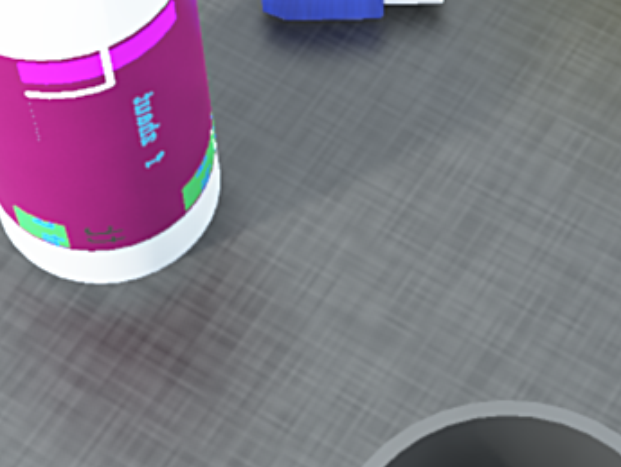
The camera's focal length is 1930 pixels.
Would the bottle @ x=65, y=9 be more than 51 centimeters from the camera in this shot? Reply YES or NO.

NO.

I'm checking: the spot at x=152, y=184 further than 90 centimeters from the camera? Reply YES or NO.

NO.

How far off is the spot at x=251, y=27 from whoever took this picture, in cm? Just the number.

48.9

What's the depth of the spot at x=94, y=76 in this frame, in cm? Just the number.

38.2

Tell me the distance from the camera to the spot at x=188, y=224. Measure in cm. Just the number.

44.9

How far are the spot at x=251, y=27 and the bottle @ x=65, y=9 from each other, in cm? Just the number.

13.1

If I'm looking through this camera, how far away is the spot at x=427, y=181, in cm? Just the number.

46.5

